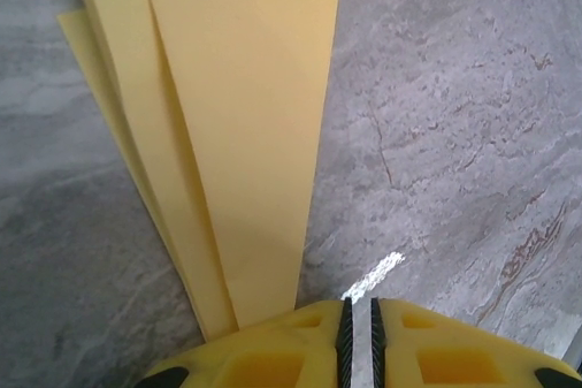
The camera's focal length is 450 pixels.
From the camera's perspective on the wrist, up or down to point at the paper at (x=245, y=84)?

Up.

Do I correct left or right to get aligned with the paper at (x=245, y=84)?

Left.

